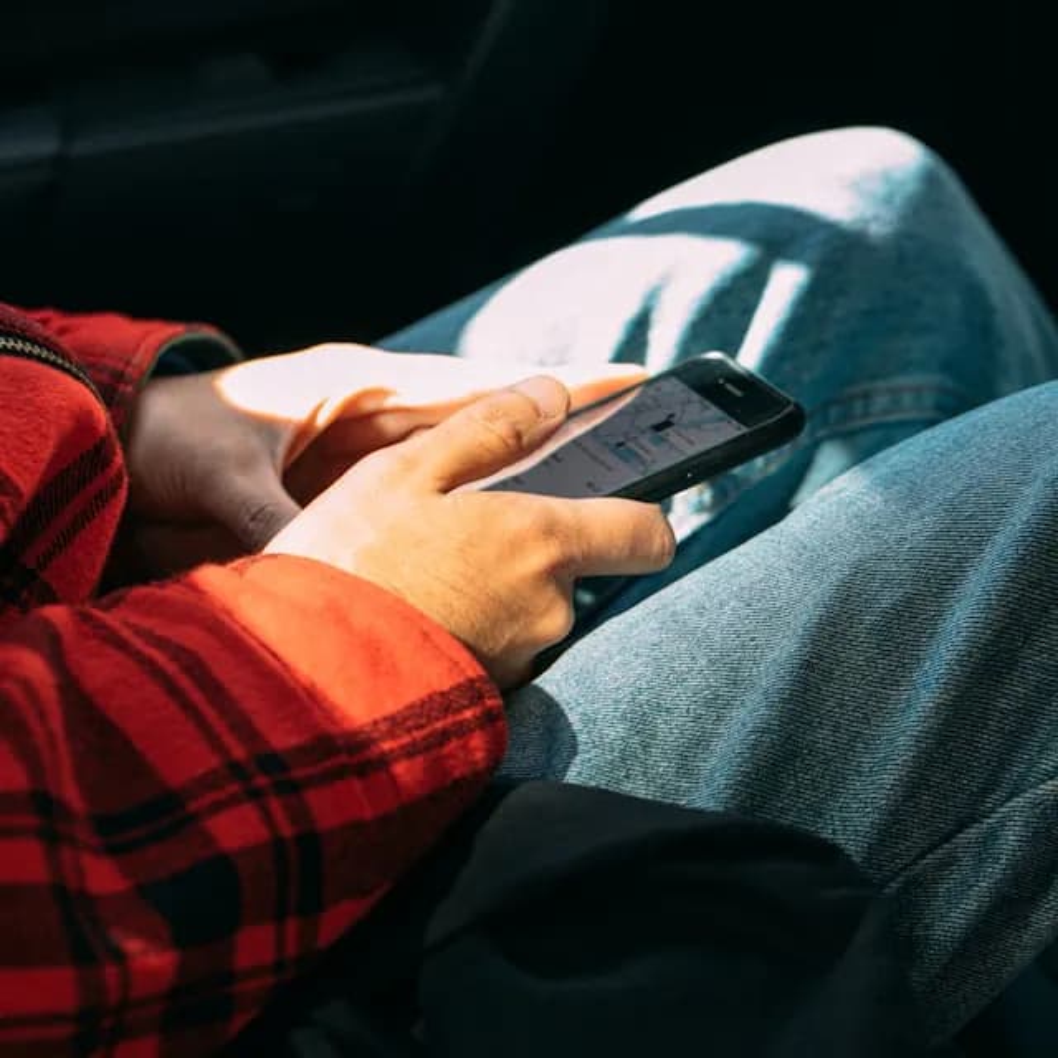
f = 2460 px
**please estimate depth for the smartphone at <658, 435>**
approx. 757 mm

